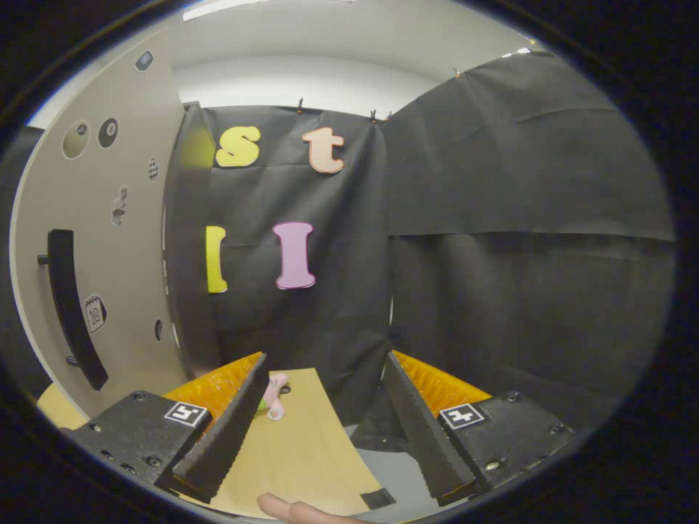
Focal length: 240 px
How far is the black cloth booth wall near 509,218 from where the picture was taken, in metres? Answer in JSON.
{"value_m": 0.566}
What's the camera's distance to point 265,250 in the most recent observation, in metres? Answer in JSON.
{"value_m": 0.915}
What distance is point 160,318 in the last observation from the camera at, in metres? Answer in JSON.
{"value_m": 0.321}
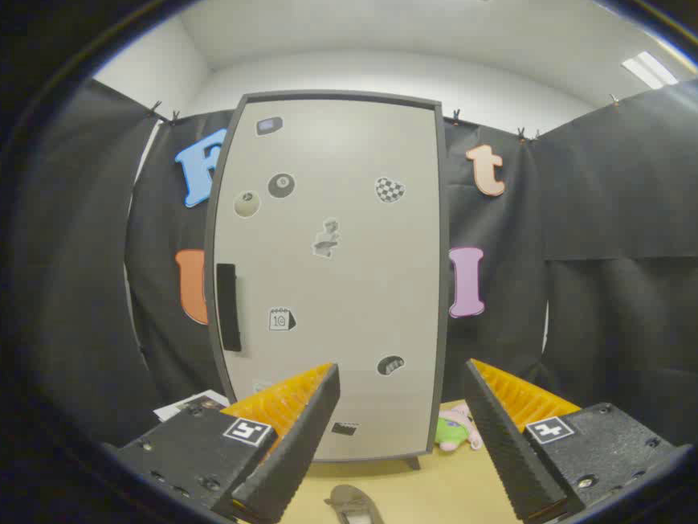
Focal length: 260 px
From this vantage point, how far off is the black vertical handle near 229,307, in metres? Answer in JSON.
{"value_m": 0.355}
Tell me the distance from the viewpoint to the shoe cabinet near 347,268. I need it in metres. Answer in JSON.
{"value_m": 0.381}
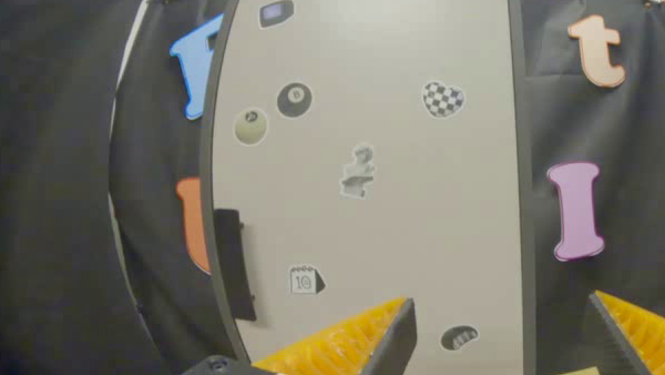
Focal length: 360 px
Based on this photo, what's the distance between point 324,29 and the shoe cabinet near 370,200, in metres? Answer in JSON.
{"value_m": 0.233}
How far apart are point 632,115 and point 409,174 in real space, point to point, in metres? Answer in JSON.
{"value_m": 1.001}
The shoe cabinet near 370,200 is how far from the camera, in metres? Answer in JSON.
{"value_m": 0.383}
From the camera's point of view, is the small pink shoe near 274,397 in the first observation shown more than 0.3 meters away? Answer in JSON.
{"value": true}
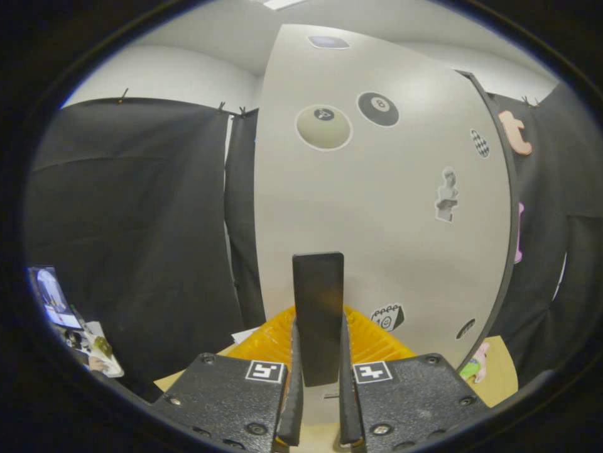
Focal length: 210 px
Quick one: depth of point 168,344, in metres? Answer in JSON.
{"value_m": 0.781}
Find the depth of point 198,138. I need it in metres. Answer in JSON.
{"value_m": 1.007}
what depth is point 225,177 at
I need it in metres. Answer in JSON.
{"value_m": 1.210}
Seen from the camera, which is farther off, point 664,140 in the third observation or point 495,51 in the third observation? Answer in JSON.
{"value": "point 664,140 in the third observation"}
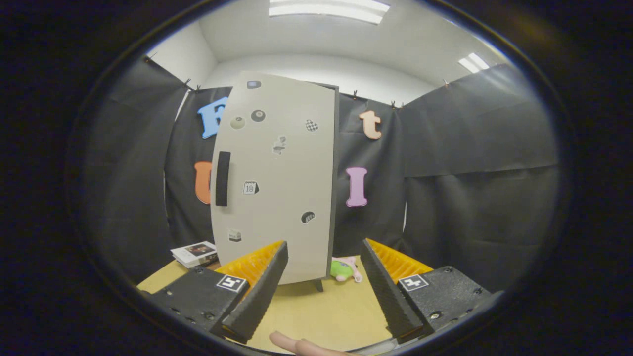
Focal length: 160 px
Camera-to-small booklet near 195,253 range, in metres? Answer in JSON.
{"value_m": 0.505}
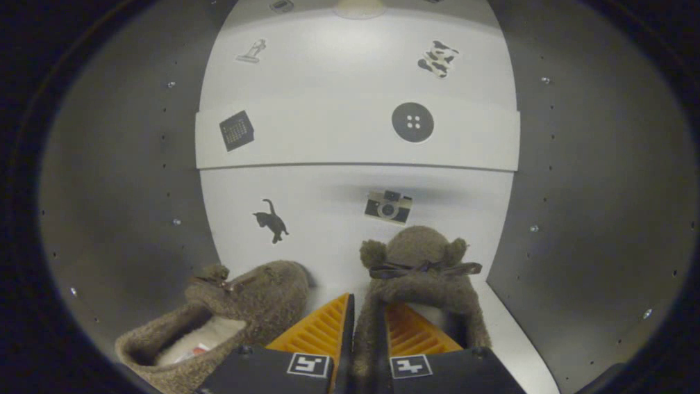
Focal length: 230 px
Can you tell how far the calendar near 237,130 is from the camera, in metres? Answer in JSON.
{"value_m": 0.201}
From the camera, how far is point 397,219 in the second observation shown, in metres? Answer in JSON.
{"value_m": 0.388}
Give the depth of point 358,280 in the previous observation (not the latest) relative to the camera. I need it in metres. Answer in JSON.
{"value_m": 0.611}
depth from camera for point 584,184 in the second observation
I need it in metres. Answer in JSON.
{"value_m": 0.615}
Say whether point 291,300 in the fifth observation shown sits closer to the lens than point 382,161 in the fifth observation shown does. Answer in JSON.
{"value": true}
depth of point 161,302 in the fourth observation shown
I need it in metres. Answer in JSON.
{"value_m": 0.824}
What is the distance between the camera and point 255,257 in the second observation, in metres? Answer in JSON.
{"value_m": 0.372}
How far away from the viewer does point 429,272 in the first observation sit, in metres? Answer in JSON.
{"value_m": 0.887}
